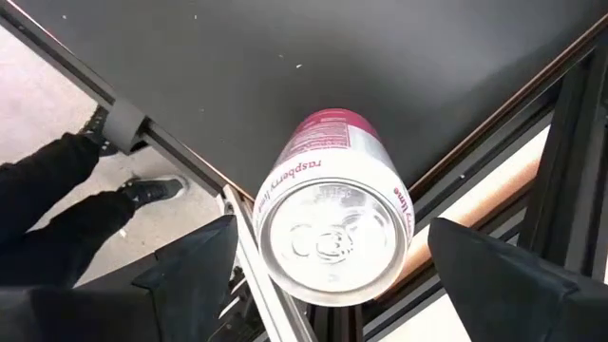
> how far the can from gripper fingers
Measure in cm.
1.4 centimetres.
